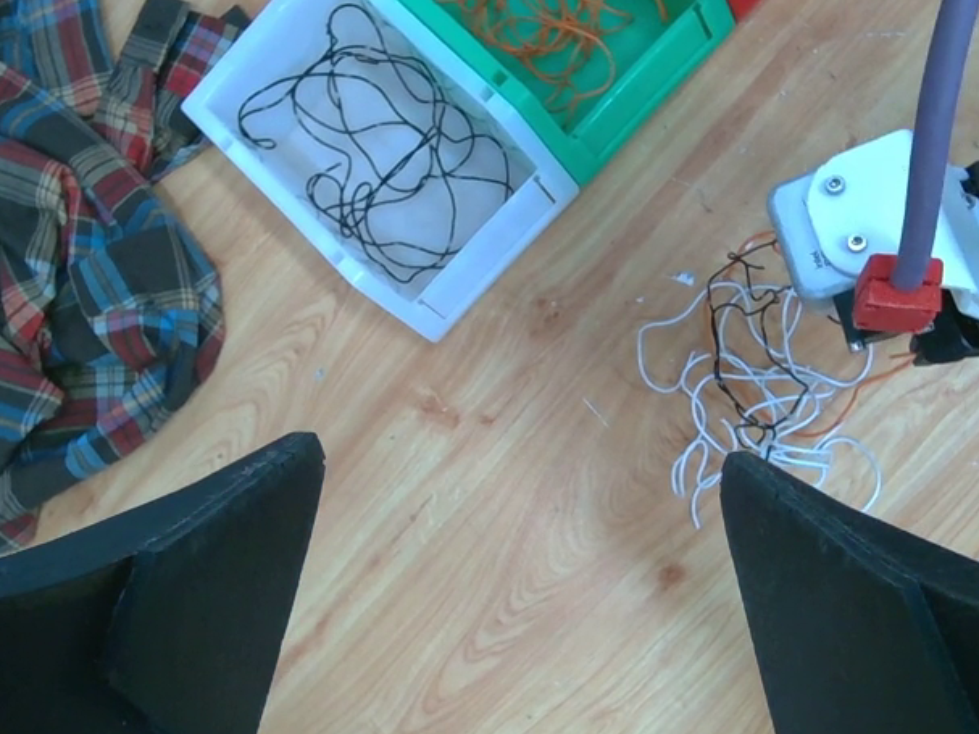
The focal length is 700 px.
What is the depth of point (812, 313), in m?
0.396
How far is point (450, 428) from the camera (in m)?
0.429
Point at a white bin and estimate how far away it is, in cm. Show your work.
Pixel: (284, 39)
Edge pixels: (252, 23), (507, 267)
Span in the image = sqrt((507 - 252)**2 + (267 - 23)**2) = 353 px
True span ~ 18.6 cm
Distance from the camera = focal length * true span / span in the image = 700 * 18.6 / 353 = 36.9 cm
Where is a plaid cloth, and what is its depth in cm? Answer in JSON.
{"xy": [28, 320], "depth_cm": 43.3}
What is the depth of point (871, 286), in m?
0.186
